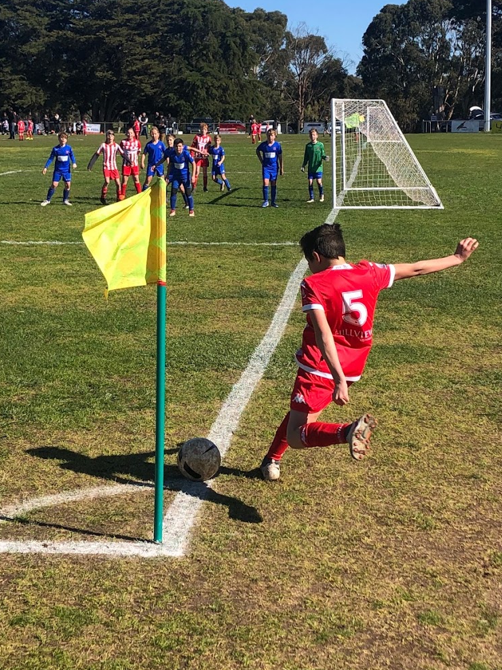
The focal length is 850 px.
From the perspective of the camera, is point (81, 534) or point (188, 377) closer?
point (81, 534)

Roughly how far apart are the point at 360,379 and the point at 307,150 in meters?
16.0

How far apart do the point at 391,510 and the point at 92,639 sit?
6.82 feet

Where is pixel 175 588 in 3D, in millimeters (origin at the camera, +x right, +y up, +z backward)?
(-389, -1301, -4374)

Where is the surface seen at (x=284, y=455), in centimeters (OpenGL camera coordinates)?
(24, -87, -620)

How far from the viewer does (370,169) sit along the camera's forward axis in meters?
27.5

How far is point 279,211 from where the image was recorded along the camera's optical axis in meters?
21.2

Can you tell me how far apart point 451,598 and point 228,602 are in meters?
1.12

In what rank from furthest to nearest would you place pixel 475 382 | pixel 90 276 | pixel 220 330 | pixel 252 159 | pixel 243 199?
1. pixel 252 159
2. pixel 243 199
3. pixel 90 276
4. pixel 220 330
5. pixel 475 382

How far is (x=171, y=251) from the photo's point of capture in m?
15.4

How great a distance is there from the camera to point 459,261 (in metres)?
5.43

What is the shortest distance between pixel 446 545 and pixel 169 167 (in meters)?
16.7

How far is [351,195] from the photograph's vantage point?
80.5 ft

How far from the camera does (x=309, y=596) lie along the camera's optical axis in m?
4.32

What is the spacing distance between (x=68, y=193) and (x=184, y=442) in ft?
58.3

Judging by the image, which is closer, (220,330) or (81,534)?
(81,534)

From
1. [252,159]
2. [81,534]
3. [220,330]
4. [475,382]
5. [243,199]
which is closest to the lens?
[81,534]

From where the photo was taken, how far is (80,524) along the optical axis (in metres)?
5.07

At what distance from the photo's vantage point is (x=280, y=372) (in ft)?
26.4

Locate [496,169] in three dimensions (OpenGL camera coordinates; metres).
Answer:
(9.65, 6.50, -33.27)

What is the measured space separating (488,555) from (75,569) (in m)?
2.26

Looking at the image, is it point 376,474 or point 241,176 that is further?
point 241,176

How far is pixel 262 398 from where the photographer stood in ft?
24.0
